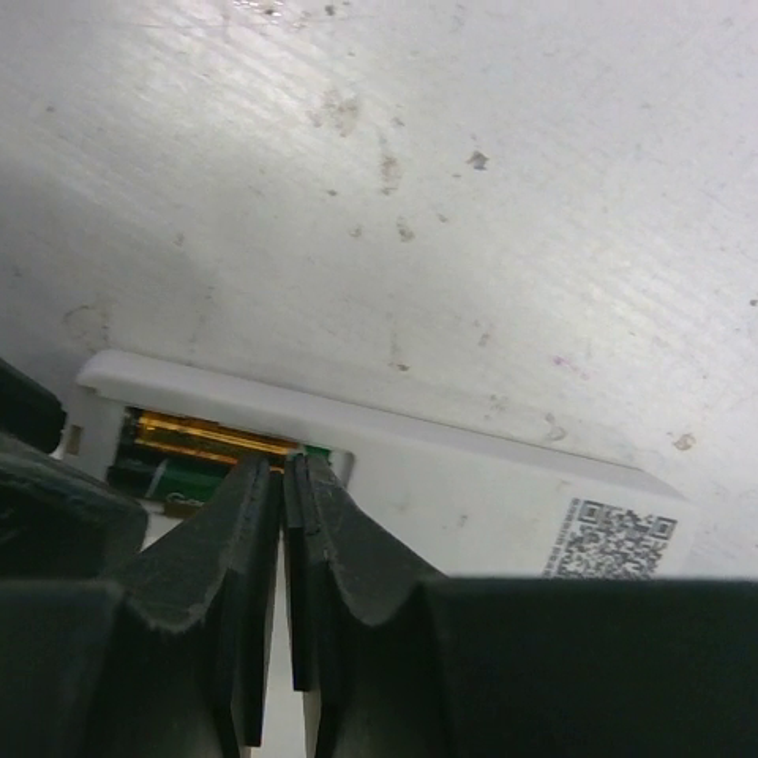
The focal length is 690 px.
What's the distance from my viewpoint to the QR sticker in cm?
16.2 cm

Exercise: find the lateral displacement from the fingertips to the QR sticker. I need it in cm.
Right by 7.9 cm

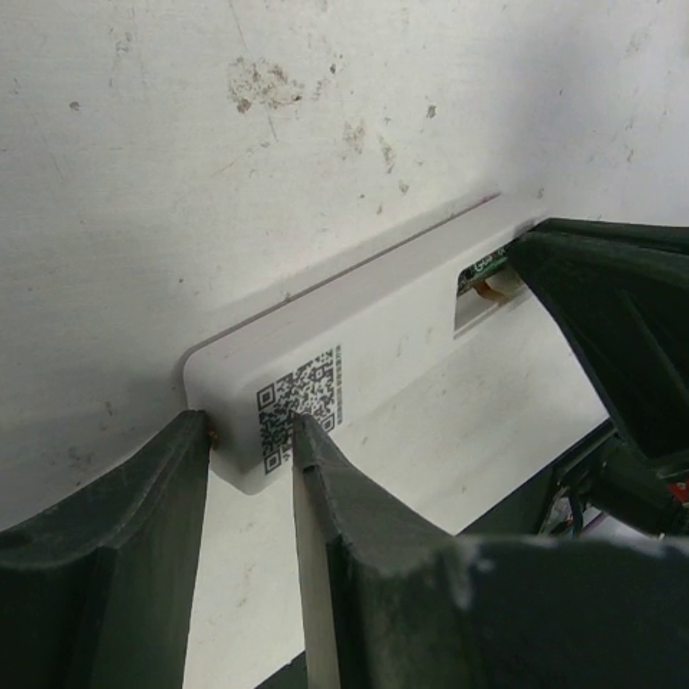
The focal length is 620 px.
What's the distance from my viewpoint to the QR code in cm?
15.3 cm

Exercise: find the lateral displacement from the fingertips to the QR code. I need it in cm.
Right by 1.4 cm

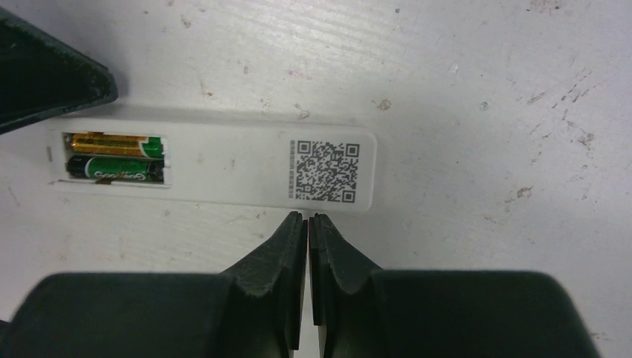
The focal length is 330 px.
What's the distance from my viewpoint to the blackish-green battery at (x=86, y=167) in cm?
14.5 cm

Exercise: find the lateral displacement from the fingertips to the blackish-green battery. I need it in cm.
Left by 10.0 cm

